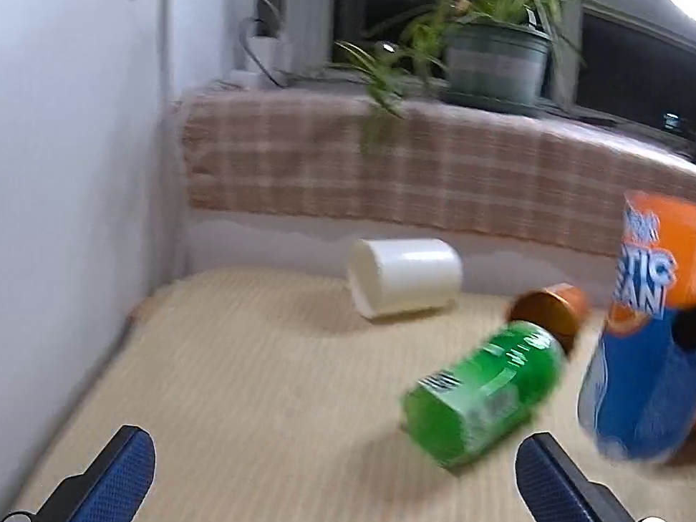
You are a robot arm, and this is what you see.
[request] Which of the white cylindrical cup located at (394,278) and the green soda can located at (465,407) is at the greater distance from the camera?
[reply] white cylindrical cup
[request] Planning a pinch grasp: is the white cylindrical cup located at (394,278) narrower than the 50 millimetres finger gap? (yes/no)
[reply] No
[request] Depth reading at the blue-orange can located at (684,255)? (Unit: mm) Leave out the unit.
[reply] 134
[request] Along whichever side is longest, how long is the white cylindrical cup located at (394,278)? (Unit: mm) Leave out the unit.
[reply] 112
